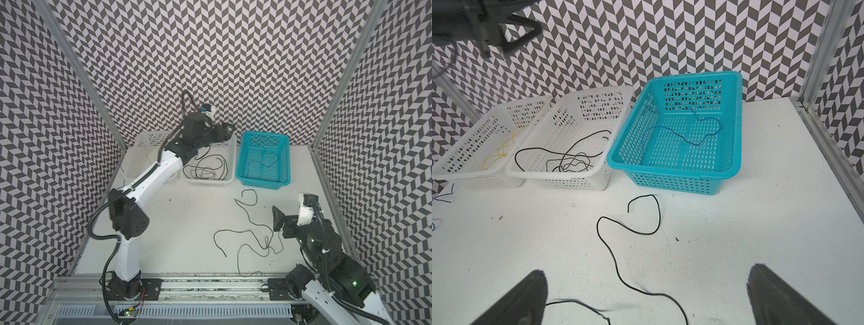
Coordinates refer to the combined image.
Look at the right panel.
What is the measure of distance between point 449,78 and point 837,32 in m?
1.165

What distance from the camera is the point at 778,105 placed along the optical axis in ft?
1.943

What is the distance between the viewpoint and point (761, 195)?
0.425 m

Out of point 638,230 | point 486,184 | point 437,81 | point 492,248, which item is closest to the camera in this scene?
point 638,230

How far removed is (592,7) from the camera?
19.45 inches

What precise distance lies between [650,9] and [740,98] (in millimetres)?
290

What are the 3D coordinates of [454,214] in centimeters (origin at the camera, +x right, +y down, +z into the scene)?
(-61.7, 15.5, 60.0)

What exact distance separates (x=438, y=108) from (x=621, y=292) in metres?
0.881

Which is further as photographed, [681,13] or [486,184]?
[486,184]

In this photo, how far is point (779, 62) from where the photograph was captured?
53.6 centimetres

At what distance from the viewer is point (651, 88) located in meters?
0.596

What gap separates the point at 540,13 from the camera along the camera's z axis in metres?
0.523

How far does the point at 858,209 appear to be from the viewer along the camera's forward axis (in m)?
0.376

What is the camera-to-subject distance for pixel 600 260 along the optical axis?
41.2 centimetres

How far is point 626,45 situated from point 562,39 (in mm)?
184

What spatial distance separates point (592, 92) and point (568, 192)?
306mm

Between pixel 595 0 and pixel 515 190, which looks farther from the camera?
pixel 515 190

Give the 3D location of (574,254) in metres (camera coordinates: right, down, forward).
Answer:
(-0.163, 0.192, 0.436)

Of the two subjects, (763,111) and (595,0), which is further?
(763,111)

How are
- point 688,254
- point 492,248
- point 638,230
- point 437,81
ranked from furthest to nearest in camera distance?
point 437,81 → point 492,248 → point 638,230 → point 688,254

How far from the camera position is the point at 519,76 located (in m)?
0.651

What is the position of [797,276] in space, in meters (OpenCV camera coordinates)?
(0.225, 0.161, 0.317)

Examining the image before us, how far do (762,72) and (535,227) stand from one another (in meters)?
0.719
